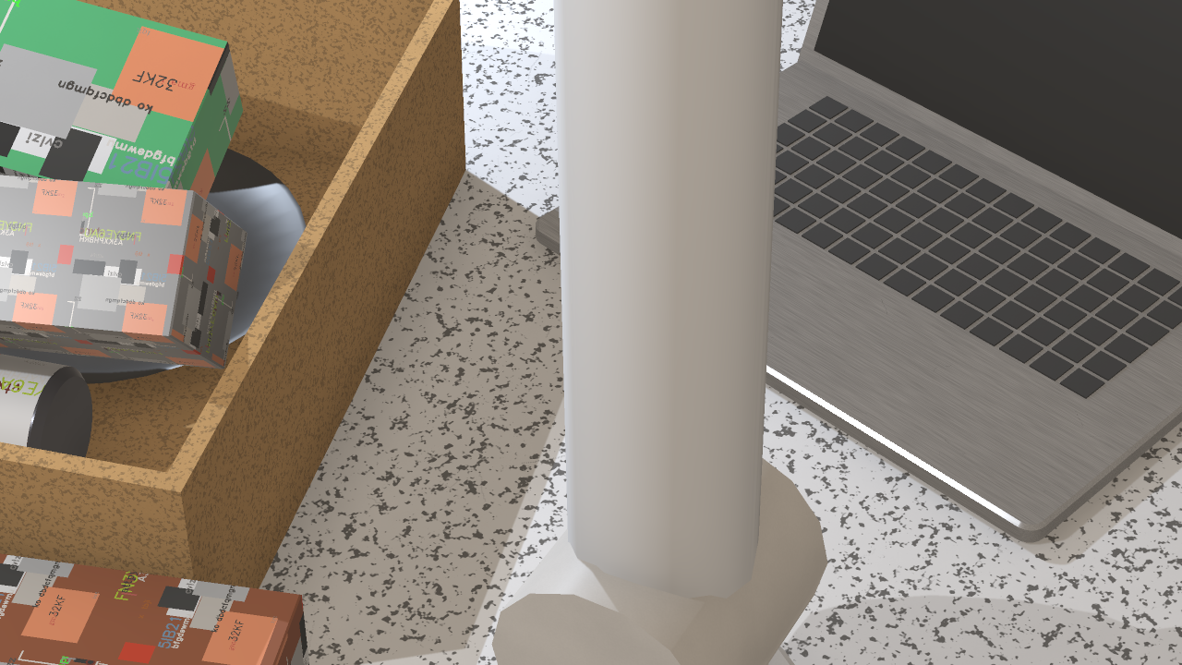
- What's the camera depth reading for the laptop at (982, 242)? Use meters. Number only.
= 1.28
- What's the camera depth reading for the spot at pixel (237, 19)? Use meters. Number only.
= 1.31
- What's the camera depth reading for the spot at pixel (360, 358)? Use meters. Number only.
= 1.20
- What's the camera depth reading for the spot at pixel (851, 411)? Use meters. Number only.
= 1.17
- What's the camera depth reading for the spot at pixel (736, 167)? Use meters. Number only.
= 0.79
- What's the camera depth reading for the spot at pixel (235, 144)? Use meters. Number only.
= 1.36
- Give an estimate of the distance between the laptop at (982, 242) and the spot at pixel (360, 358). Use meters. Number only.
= 0.34
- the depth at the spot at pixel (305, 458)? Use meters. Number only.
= 1.14
